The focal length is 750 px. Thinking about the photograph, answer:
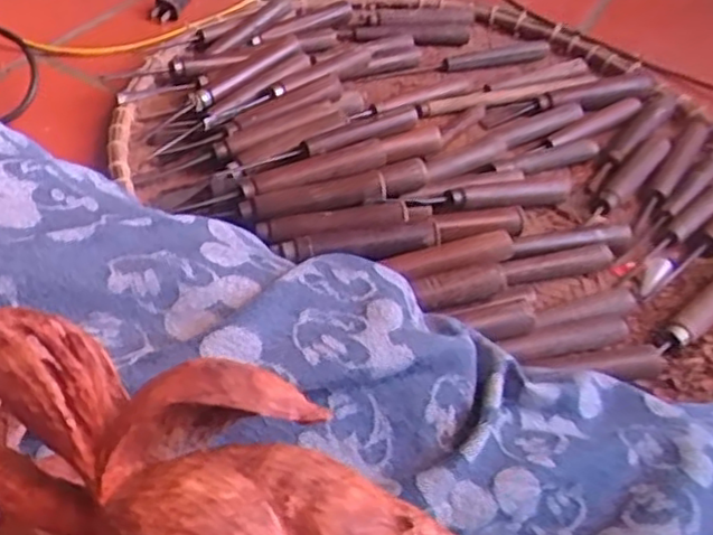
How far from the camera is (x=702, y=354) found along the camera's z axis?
0.518 metres

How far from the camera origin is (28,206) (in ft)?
0.949

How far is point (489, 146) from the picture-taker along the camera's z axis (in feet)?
2.078

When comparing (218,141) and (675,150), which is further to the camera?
(675,150)

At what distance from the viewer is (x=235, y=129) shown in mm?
584

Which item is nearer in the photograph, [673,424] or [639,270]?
[673,424]

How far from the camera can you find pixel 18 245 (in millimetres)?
266

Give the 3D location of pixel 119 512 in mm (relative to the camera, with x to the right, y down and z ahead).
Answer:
(-42, 43, 128)

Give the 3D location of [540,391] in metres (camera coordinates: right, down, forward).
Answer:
(0.079, 0.054, 0.345)

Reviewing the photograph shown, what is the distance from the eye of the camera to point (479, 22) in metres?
0.815

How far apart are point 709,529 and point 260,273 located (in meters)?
0.217

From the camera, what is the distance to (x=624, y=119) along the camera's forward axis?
640 mm

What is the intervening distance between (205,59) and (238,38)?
4.8 centimetres

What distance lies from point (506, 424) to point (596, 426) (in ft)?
0.146

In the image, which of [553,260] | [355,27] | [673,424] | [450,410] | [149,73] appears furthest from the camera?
[355,27]

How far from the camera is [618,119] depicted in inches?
25.09

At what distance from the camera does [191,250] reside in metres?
0.302

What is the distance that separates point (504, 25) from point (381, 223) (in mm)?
366

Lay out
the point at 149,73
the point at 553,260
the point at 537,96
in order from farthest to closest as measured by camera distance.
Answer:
the point at 537,96 → the point at 149,73 → the point at 553,260

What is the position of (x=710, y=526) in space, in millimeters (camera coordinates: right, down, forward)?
(146, 109, 340)

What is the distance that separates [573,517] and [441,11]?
0.579 meters

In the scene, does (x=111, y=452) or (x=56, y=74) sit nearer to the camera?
(x=111, y=452)

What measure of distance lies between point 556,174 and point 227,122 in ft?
0.871
